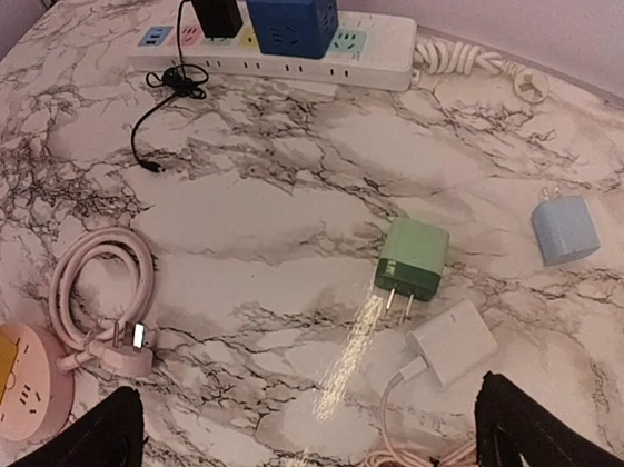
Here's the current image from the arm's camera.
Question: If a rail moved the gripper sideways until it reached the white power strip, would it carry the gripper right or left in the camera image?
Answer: Right.

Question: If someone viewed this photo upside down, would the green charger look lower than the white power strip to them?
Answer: No.

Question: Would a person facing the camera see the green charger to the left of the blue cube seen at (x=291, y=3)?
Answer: Yes.

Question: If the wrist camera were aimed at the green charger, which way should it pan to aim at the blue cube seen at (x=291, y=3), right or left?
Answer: Left.

